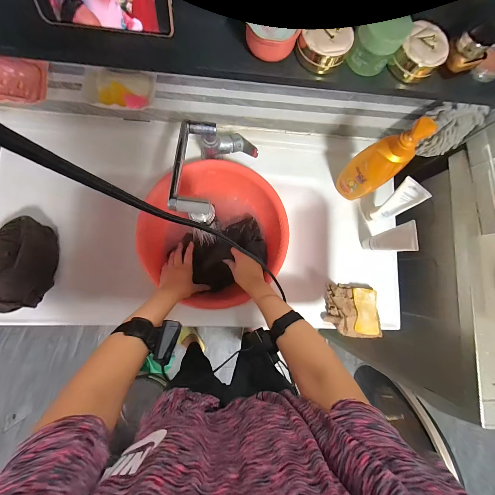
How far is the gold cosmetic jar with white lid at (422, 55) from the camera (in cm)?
33.2
